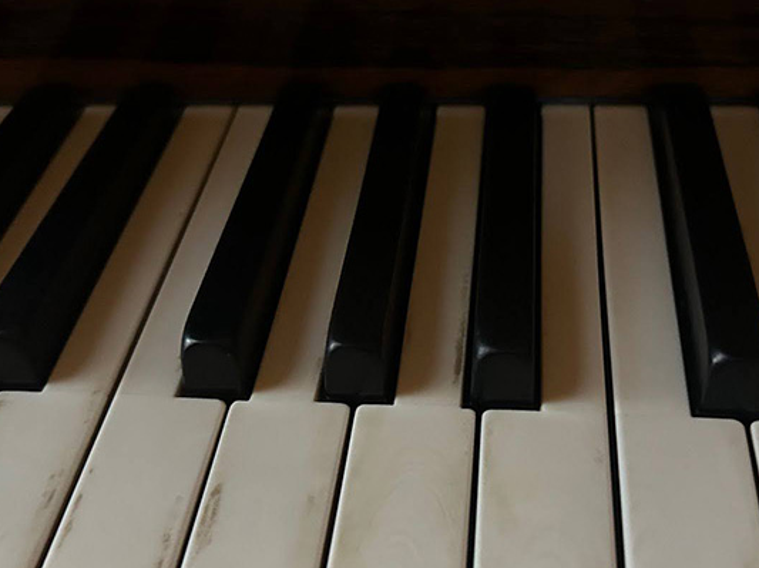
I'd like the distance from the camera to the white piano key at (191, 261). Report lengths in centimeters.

~38.0 cm

